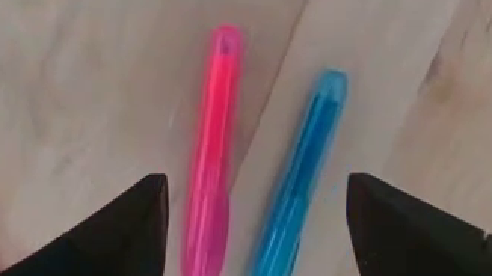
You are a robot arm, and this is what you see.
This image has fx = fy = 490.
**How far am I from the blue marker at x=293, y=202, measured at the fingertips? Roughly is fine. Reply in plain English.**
The blue marker at x=293, y=202 is 52 mm away.

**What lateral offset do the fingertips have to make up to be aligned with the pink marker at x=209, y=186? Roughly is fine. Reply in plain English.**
Maybe 13 mm to the left.

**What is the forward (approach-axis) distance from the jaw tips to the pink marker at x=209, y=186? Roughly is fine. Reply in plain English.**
The pink marker at x=209, y=186: 41 mm.

